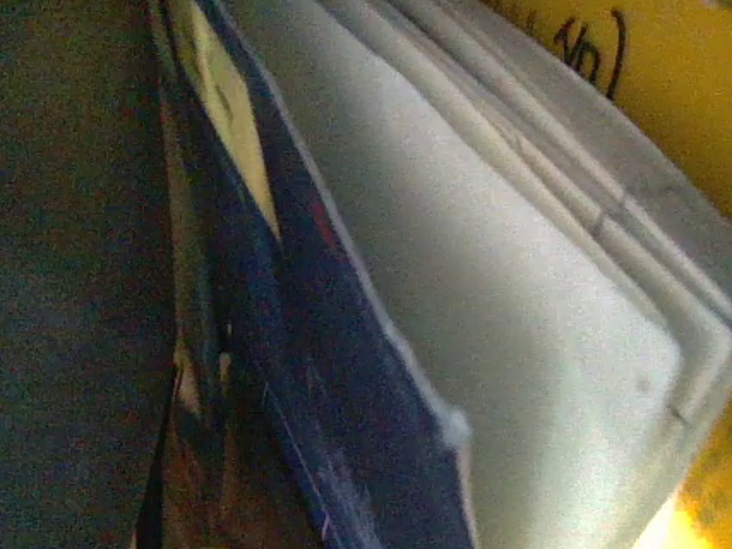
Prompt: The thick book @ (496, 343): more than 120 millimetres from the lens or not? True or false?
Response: false

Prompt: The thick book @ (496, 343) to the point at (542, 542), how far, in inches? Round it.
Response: 1 inch

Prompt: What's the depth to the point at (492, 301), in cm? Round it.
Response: 8 centimetres

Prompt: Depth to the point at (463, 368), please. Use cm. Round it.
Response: 9 centimetres

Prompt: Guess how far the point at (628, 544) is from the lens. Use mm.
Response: 73 millimetres

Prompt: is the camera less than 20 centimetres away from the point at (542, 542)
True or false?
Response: true

